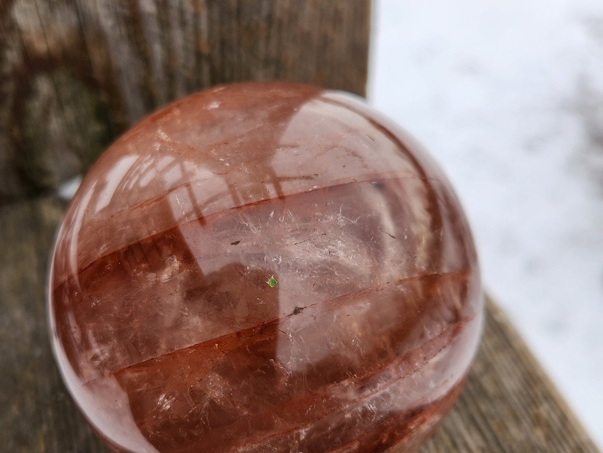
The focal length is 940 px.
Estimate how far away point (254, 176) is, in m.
0.160
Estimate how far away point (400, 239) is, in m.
0.163
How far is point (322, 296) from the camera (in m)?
0.155
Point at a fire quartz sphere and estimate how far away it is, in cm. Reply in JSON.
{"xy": [265, 295], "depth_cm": 15.4}
